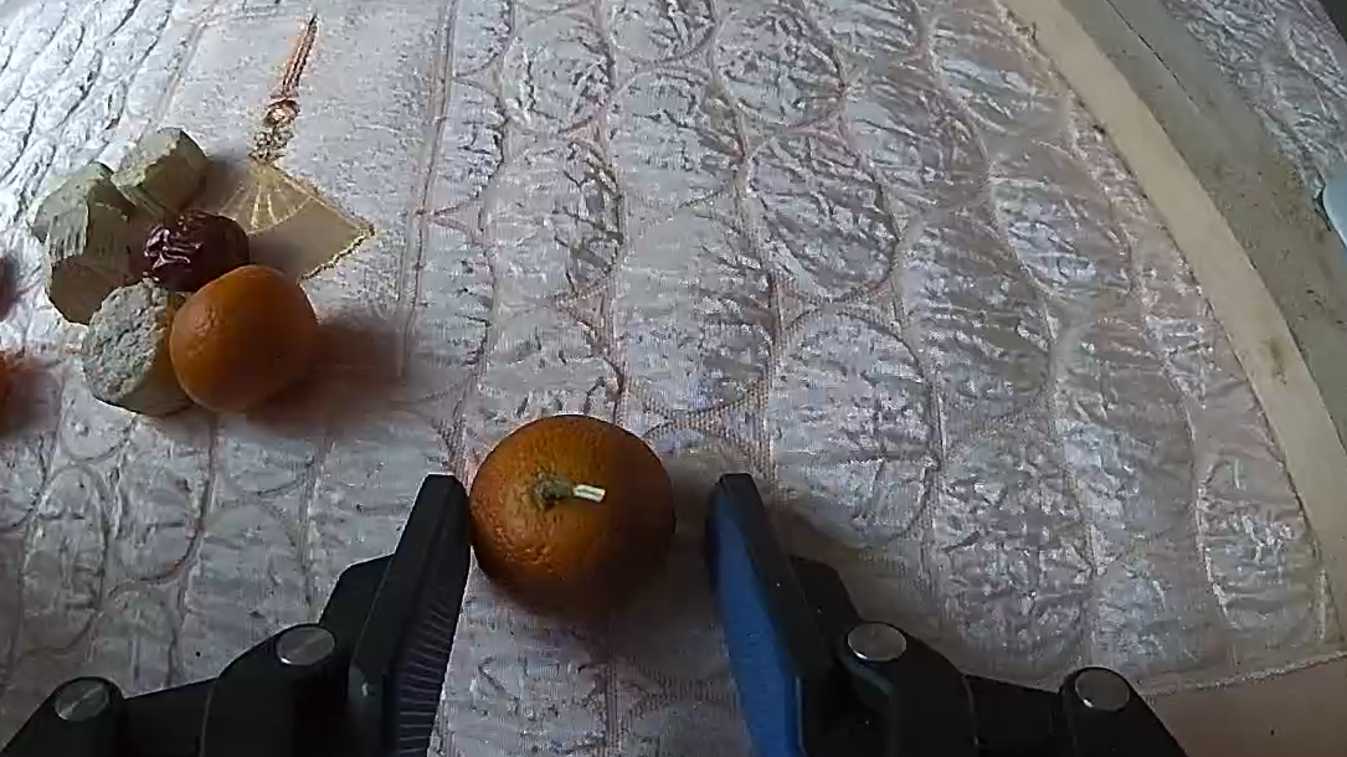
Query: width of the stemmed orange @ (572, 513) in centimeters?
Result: 3.1
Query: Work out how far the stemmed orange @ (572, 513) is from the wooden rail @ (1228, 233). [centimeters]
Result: 13.6
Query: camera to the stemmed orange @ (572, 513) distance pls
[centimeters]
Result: 10.6
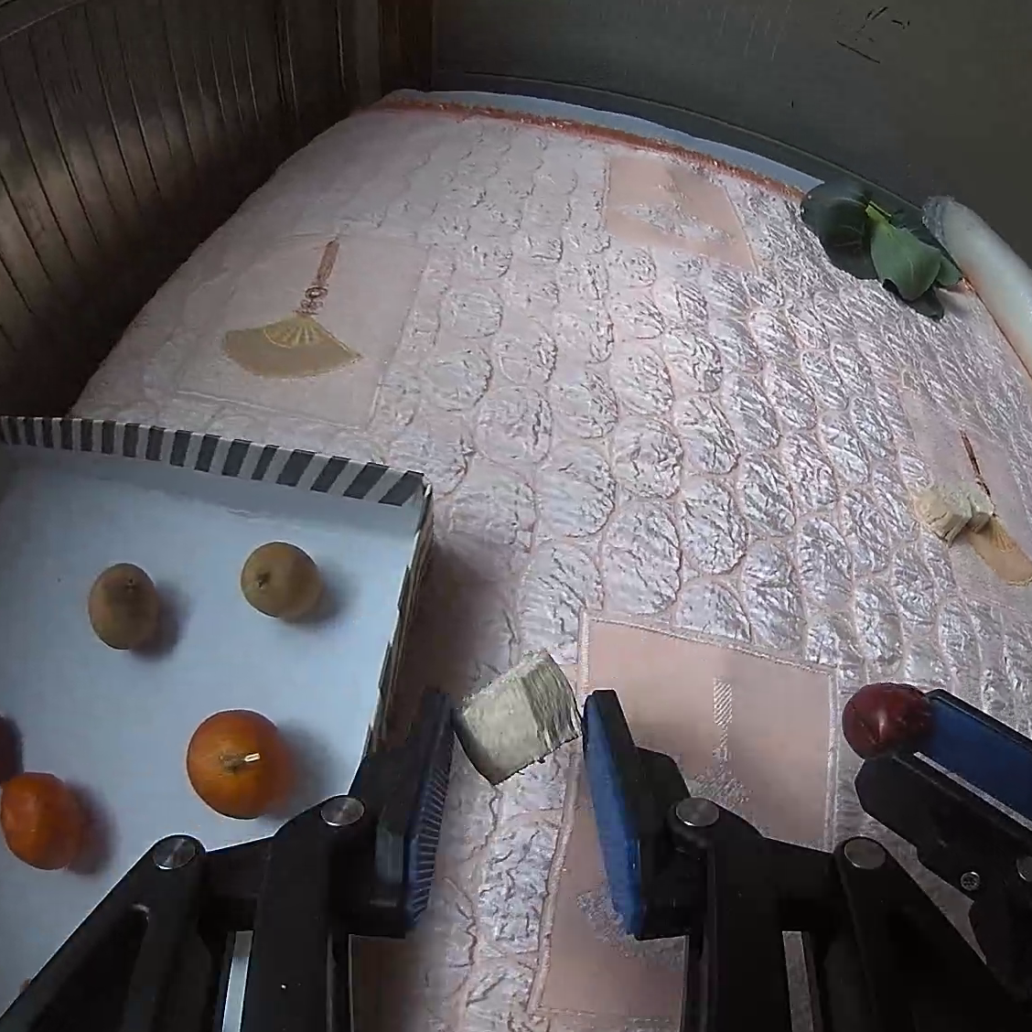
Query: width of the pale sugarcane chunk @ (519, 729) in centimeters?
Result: 2.6
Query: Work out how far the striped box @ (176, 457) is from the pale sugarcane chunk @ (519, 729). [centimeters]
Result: 15.3
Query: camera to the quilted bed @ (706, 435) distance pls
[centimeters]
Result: 22.5
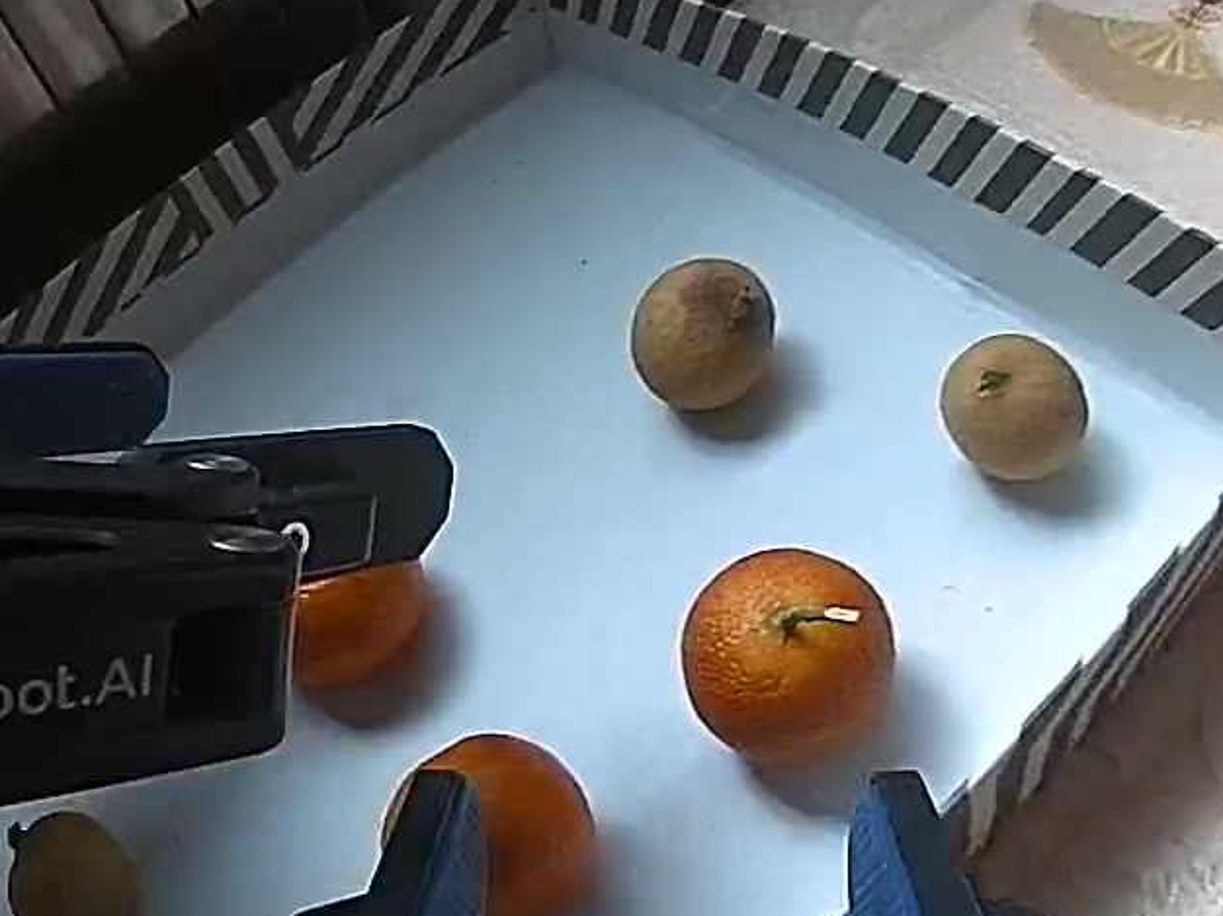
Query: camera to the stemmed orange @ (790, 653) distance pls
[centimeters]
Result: 16.3
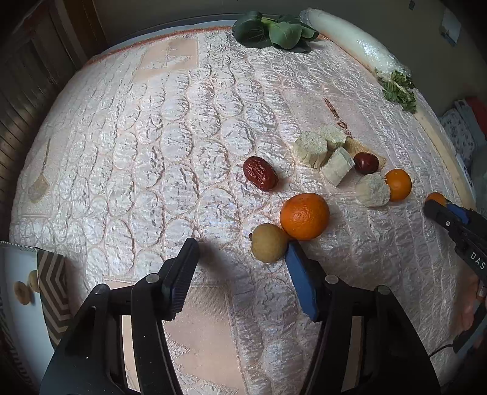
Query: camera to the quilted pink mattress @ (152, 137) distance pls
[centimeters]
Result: 15.6
